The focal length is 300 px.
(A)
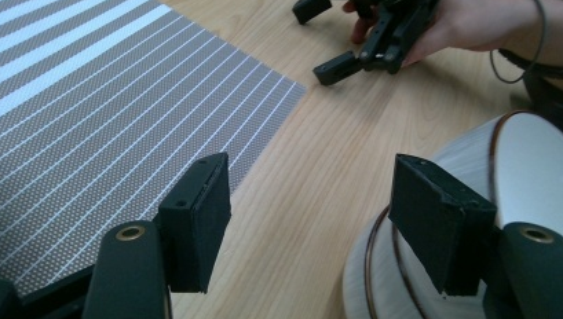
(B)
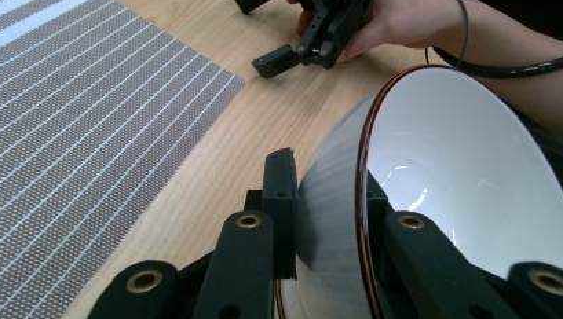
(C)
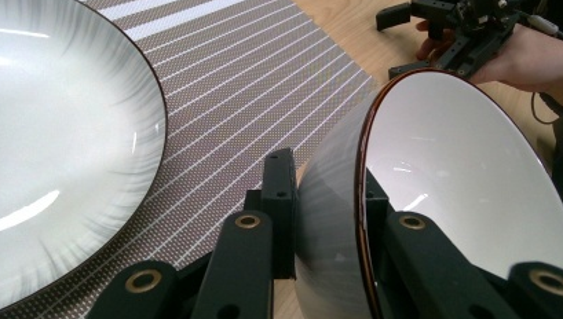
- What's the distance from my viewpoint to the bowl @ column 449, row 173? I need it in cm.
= 17.2
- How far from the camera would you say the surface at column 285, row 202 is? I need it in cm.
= 8.2
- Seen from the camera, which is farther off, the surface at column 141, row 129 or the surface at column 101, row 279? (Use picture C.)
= surface at column 141, row 129
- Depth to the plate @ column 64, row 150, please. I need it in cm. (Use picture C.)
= 16.6
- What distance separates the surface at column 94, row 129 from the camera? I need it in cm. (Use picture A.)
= 20.7
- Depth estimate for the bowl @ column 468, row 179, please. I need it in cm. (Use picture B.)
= 17.9
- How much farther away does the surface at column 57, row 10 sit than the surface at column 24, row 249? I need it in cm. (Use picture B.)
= 7.7
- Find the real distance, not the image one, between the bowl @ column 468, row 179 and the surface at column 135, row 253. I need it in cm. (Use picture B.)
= 20.9
